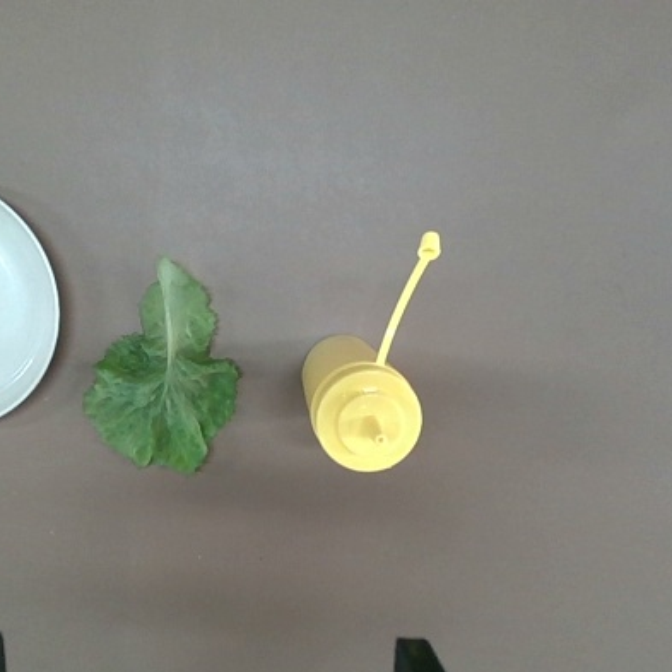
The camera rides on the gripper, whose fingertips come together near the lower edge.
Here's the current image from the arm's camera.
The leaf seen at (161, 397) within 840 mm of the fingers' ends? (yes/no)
yes
